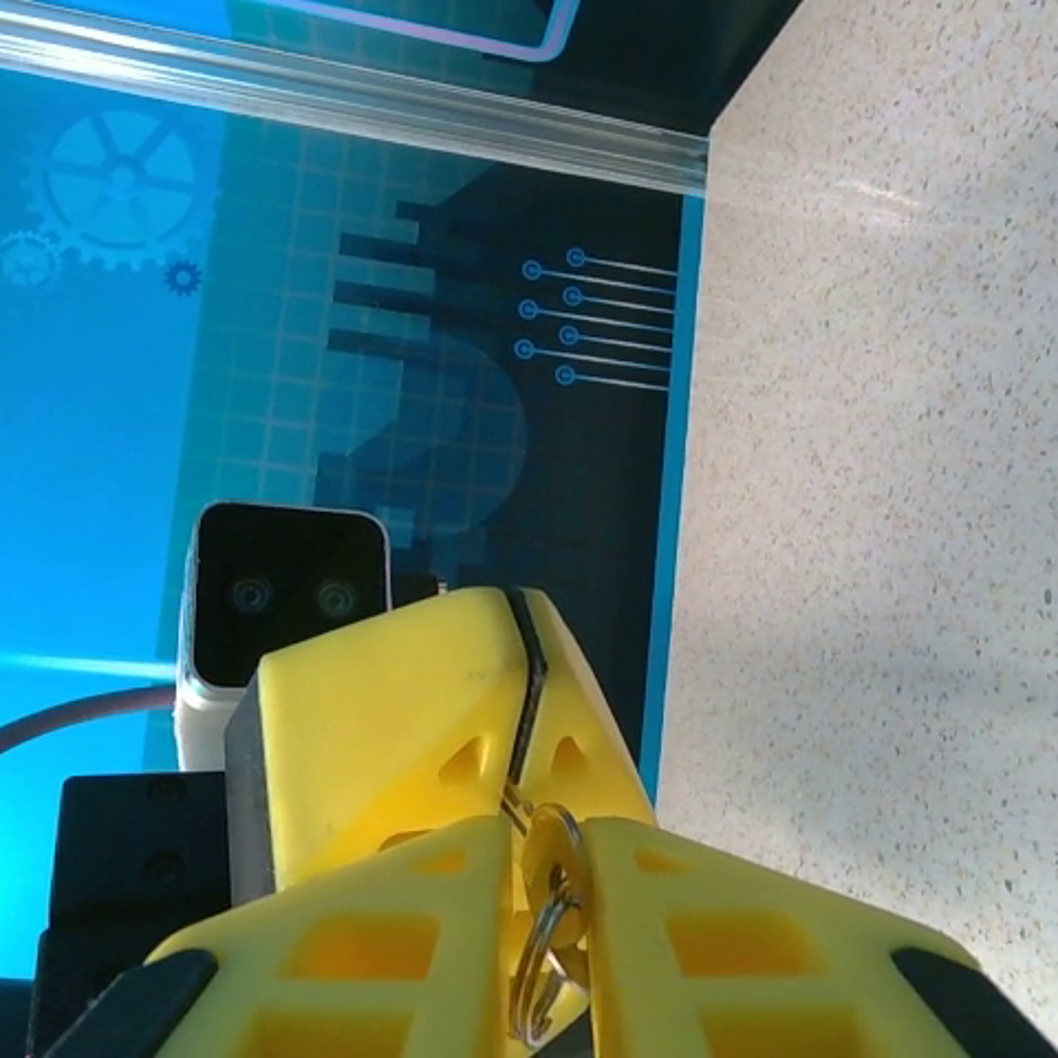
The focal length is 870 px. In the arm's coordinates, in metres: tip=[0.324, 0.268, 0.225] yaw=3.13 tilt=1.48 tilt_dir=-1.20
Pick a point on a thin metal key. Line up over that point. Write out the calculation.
Thin metal key: at (541, 865)
Spot straight below the gripper: (547, 858)
Error right in the picture ≈ 0.003 m
Error up in the picture ≈ -0.002 m
Picture right, in the arm's axes = (cos(yaw), sin(yaw)) = (cos(3.13), sin(3.13)) = (-1.000, 0.012)
Picture up, in the arm's axes = (-sin(yaw), cos(yaw)) = (-0.012, -1.000)
Move = error right * picture right + error up * picture up = 0.003 * (-1.000, 0.012) + (-0.002) * (-0.012, -1.000) = (-0.003, 0.002) m
Target = tip + move = (0.324, 0.268) + (-0.003, 0.002) = (0.321, 0.270) m
Length of the move = sqrt((-0.003)^2 + 0.002^2) = 0.004 m
Lined up already (within 0.02 m)? 0.004 < 0.02, so yes
